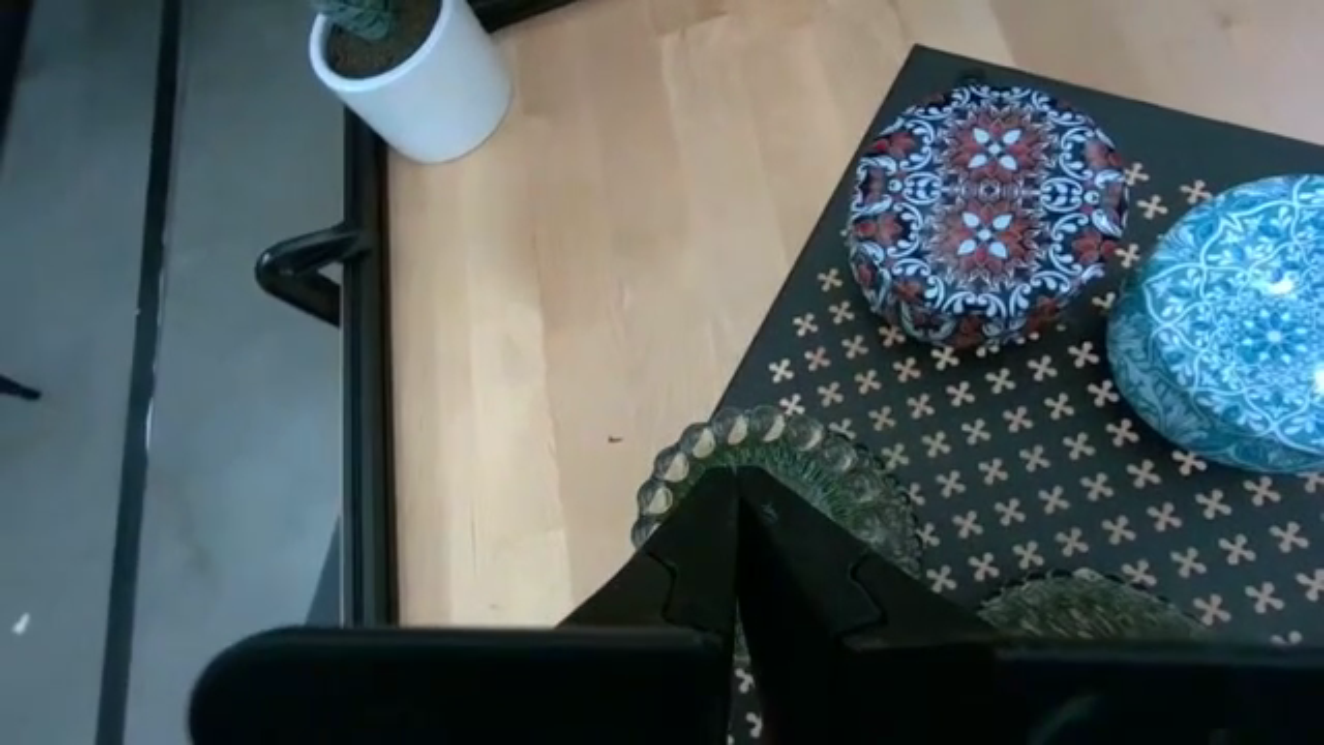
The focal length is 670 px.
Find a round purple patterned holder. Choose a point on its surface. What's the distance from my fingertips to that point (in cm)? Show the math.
Where the fingertips would meet: at (730, 496), depth ≈ 11.0 cm
Round purple patterned holder: at (989, 181), depth ≈ 15.7 cm
Forward = object depth - fingertip depth = 15.7 - 11.0 = 4.7 cm
Right of the fingertips ≈ 6.6 cm
Down from the fingertips ≈ -6.6 cm
Distance = sqrt(forward^2 + right^2 + down^2) = sqrt(4.7^2 + 6.6^2 + (-6.6)^2) = 10.5 cm
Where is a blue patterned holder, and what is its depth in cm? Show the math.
Location: (1234, 309)
Edge pixels: (1214, 199), (1214, 460)
Span in pixels = 460 - 199 = 261 px
Actual span ≈ 5.8 cm
Distance from the camera = focal length * actual span / span in pixels = 670 * 5.8 / 261 = 14.9 cm
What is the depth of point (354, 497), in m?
0.361
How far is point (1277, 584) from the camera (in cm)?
15.6
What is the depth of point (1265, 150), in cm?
18.4
